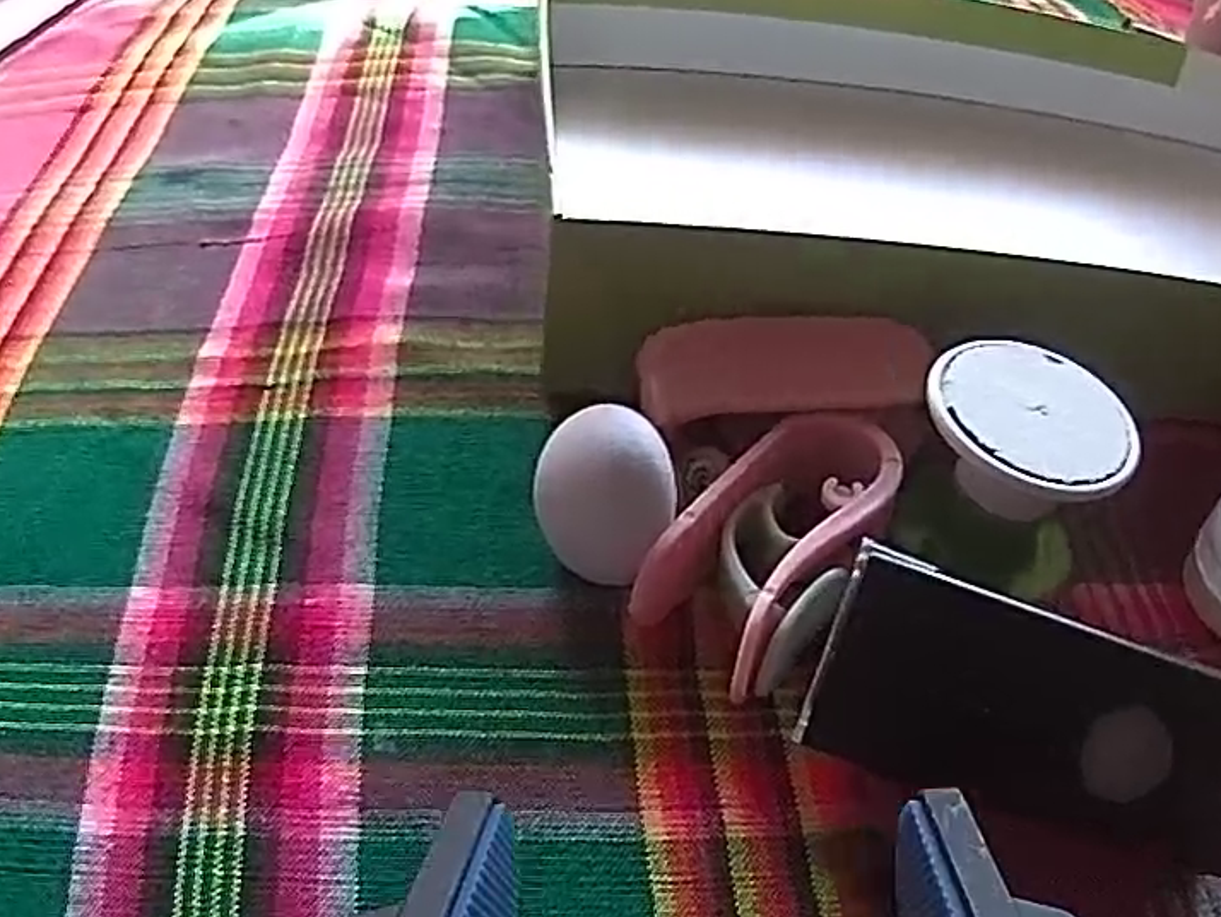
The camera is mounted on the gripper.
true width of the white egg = 2.0 centimetres
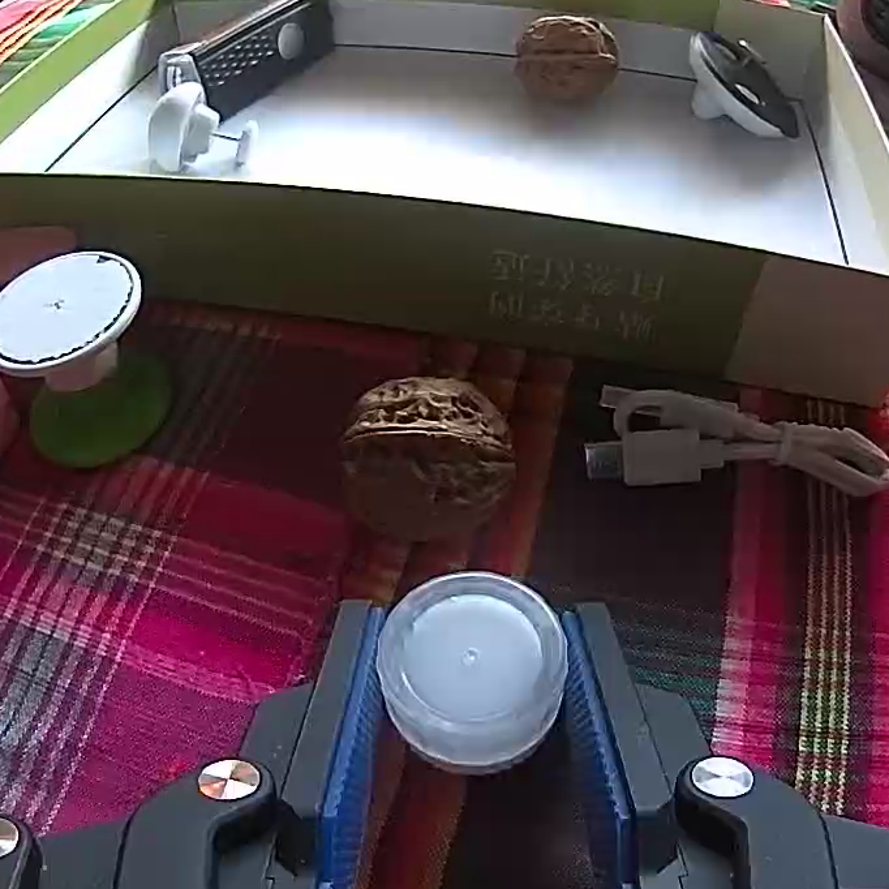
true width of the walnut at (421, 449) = 2.8 centimetres
